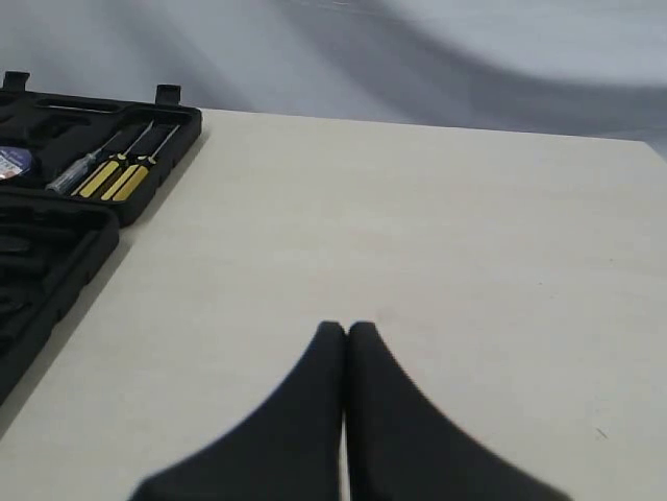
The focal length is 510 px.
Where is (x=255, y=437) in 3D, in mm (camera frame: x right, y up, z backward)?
(-10, -27, -69)

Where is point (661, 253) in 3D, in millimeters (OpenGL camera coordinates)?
(290, -19, -457)

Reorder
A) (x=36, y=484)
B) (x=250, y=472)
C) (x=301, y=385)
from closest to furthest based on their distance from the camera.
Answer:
(x=250, y=472)
(x=301, y=385)
(x=36, y=484)

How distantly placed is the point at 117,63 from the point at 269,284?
617 millimetres

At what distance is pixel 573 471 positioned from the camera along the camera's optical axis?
28.3 centimetres

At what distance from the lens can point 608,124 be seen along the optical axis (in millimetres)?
836

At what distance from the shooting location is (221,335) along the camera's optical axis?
1.155 ft

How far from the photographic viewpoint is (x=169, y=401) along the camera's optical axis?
308 mm

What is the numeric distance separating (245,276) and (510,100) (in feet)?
2.049

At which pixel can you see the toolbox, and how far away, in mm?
[78, 256], 370 mm

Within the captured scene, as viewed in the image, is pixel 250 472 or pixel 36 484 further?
pixel 36 484

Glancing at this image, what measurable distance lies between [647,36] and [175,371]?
811 mm

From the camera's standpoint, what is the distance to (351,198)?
51.1cm

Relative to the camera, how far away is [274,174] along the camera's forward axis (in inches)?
21.43

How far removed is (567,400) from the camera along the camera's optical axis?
321mm

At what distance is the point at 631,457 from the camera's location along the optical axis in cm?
29.1

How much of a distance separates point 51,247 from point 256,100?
0.548 metres
